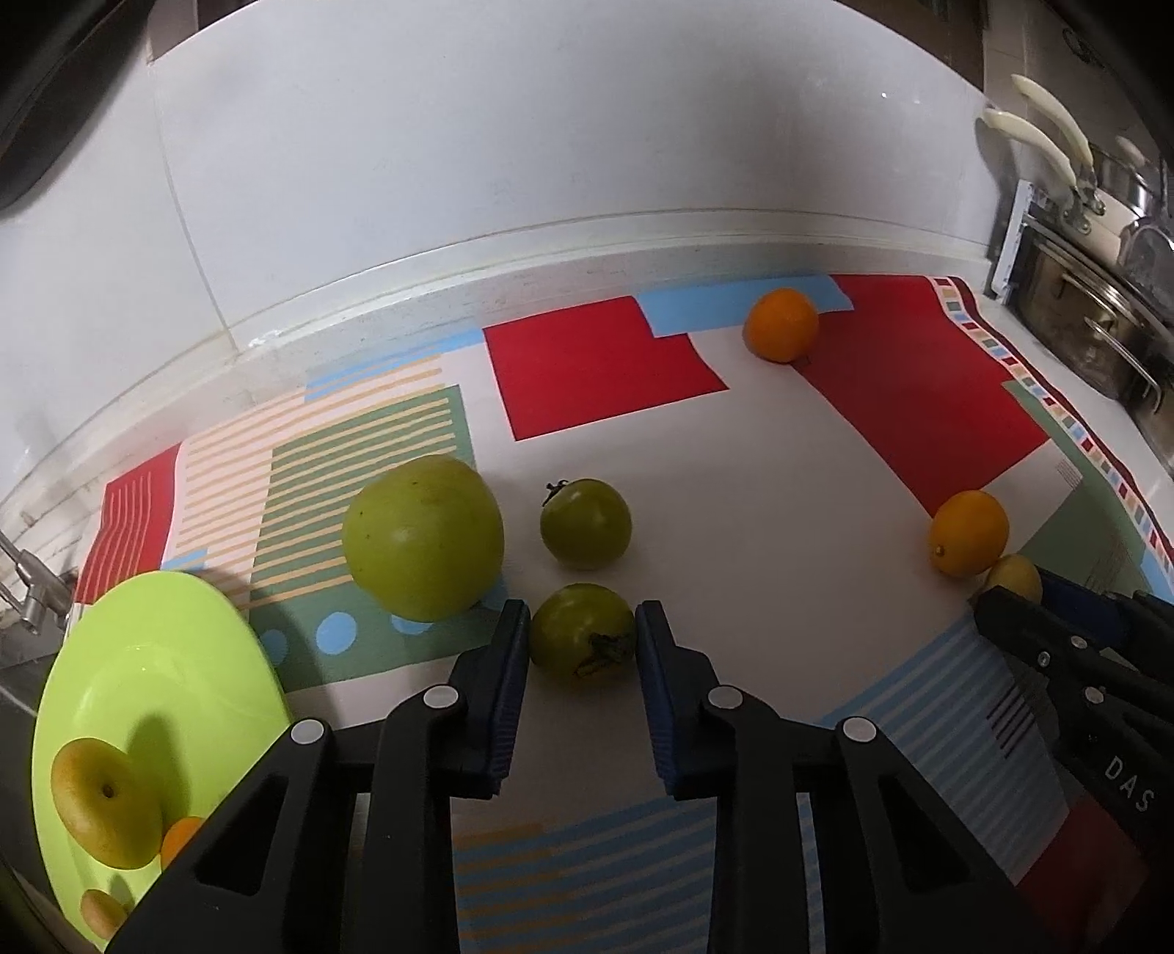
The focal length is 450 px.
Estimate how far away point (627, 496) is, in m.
0.17
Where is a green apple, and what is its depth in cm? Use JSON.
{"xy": [422, 531], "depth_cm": 11.3}
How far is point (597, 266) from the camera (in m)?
0.23
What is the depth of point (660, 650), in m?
0.09
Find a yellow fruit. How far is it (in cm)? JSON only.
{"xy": [968, 531], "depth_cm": 11.7}
